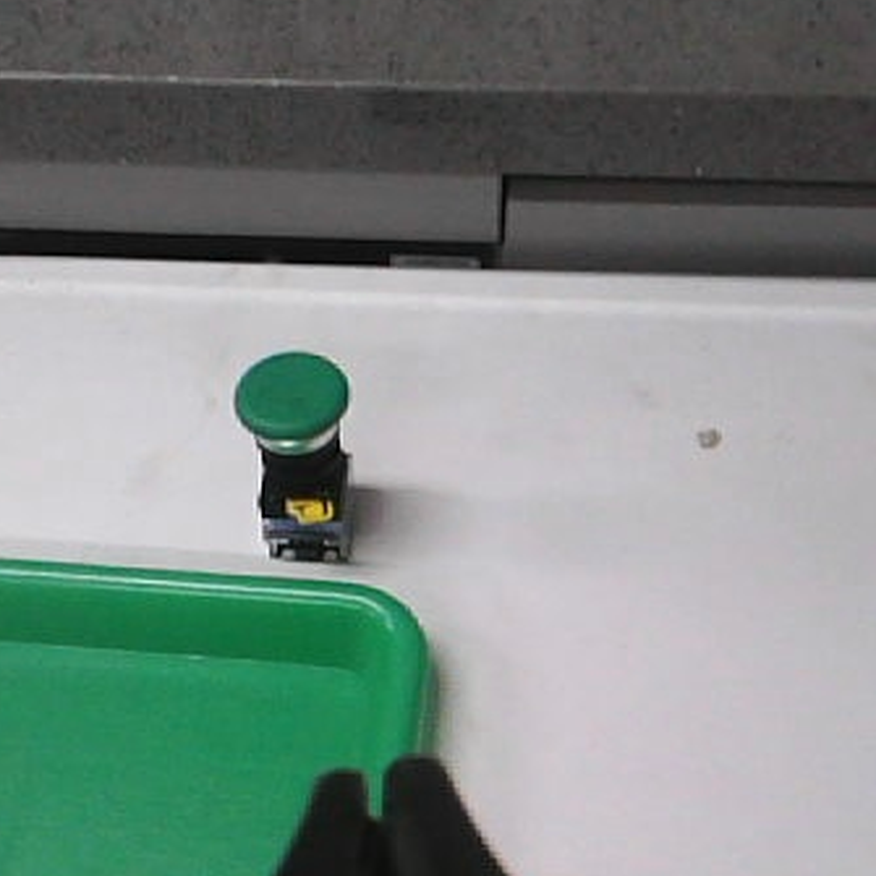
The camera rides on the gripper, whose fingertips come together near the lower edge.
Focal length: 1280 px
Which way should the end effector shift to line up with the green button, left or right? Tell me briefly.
Left, no doubt.
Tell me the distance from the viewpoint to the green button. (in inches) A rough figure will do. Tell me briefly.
About 17 inches from the camera.
